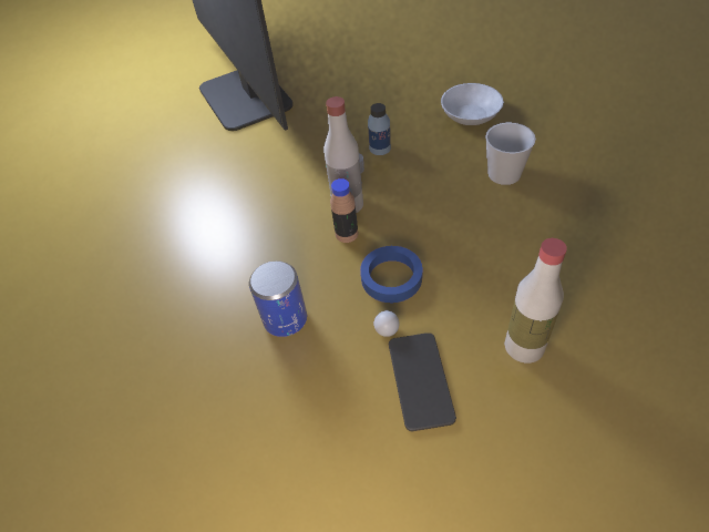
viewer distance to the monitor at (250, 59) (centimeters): 111.9
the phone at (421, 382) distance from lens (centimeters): 83.2
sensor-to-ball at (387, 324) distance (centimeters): 86.8
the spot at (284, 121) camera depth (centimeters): 110.6
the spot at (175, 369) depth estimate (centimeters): 88.9
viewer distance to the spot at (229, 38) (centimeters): 120.6
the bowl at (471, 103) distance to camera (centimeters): 125.0
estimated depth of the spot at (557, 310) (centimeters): 75.5
